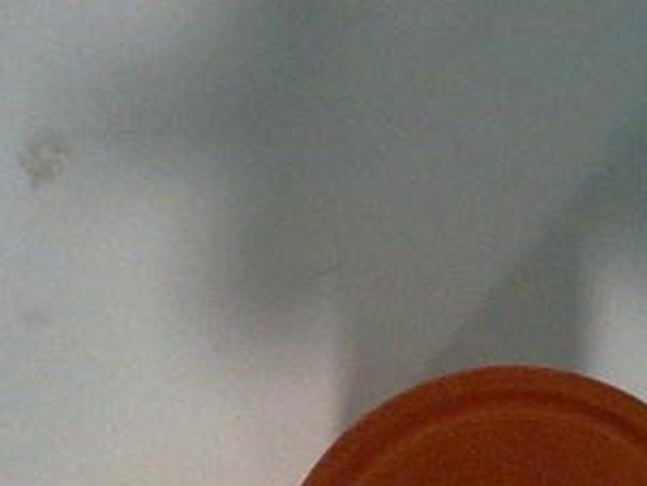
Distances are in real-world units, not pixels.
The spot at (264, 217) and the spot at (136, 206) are 2.6 cm apart.
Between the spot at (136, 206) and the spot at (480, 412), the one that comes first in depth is the spot at (480, 412).
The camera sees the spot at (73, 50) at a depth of 18.3 cm.
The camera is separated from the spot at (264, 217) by 17.2 cm.
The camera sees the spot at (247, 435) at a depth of 16.0 cm.
